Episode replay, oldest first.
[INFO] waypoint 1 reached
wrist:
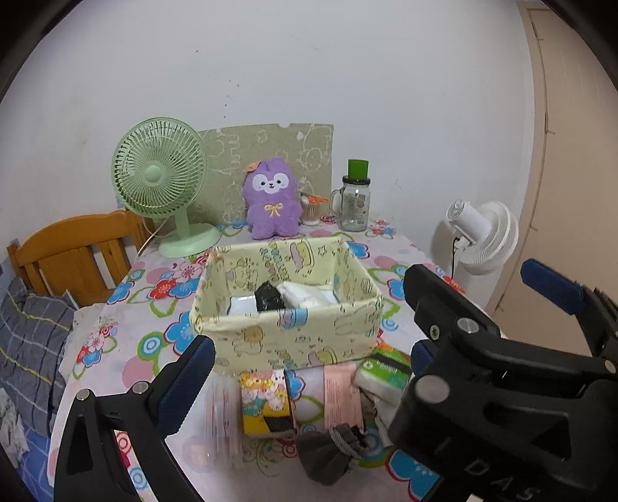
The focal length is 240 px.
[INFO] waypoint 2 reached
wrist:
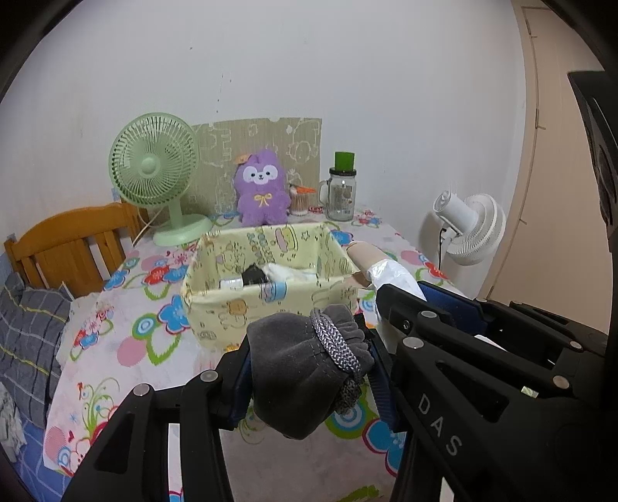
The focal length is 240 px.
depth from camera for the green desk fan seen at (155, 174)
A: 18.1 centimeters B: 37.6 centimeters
B

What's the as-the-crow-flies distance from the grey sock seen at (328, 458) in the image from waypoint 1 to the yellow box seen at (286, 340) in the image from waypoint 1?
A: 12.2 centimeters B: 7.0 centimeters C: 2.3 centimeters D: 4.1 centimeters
A

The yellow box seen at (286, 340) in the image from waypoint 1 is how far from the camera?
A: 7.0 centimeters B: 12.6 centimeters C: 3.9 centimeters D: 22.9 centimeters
D

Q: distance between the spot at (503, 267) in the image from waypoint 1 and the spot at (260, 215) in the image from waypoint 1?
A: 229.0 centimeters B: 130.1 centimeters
B

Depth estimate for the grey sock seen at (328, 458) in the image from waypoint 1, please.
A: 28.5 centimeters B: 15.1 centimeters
B

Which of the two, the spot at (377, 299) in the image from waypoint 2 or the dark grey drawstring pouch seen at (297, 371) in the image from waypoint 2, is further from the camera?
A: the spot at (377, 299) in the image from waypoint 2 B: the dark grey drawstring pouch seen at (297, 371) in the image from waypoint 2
A

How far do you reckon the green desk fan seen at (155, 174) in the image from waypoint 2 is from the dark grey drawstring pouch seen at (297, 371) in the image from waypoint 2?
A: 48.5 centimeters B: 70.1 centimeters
A

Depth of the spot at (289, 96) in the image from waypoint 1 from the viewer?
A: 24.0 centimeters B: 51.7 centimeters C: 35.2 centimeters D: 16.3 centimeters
B

